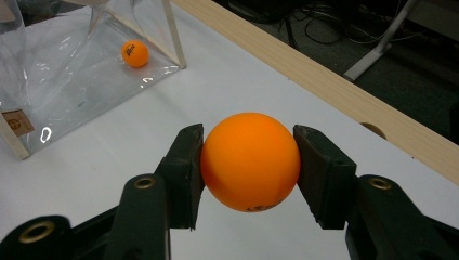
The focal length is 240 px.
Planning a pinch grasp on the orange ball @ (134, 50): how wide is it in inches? 1.5
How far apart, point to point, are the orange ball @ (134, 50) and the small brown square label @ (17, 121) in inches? 6.7
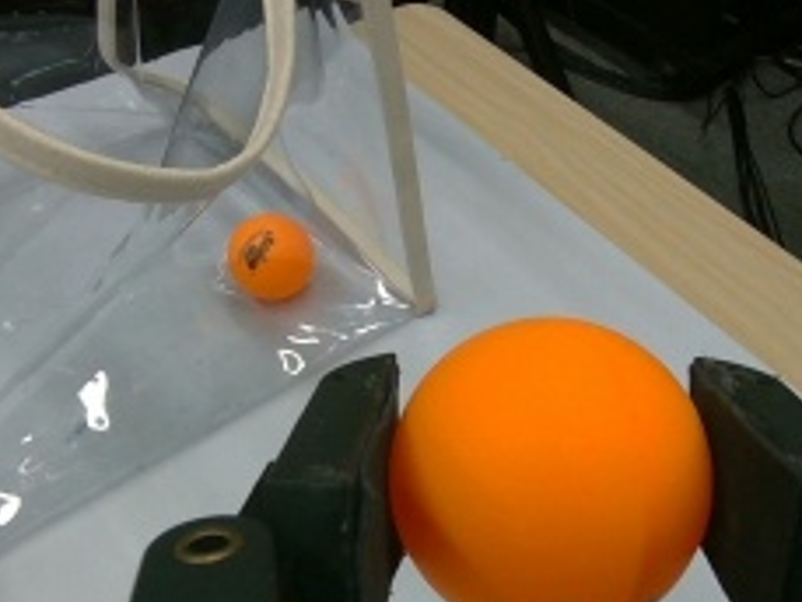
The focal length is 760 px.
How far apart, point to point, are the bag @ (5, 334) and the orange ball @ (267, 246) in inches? 5.0
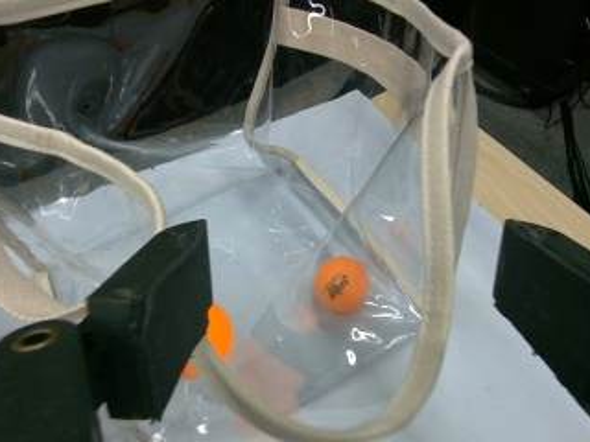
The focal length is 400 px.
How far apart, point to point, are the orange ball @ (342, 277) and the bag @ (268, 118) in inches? 5.9
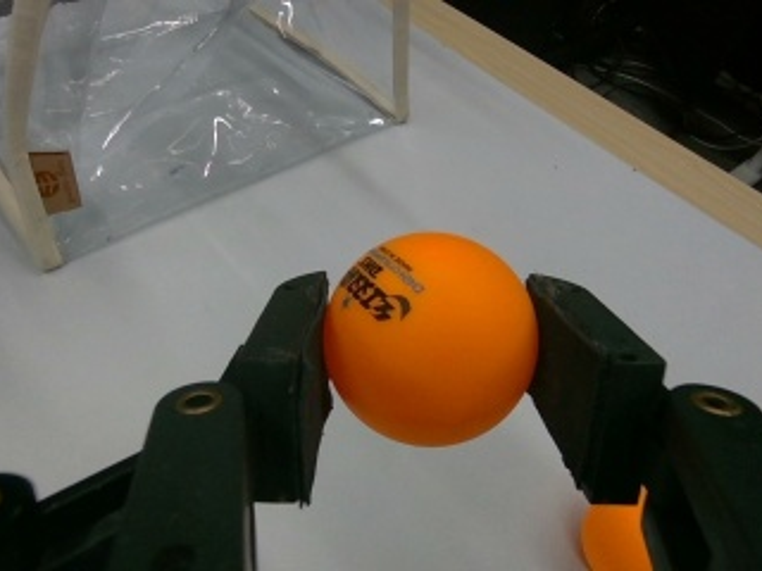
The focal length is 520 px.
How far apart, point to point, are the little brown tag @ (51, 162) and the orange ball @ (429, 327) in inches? 9.7
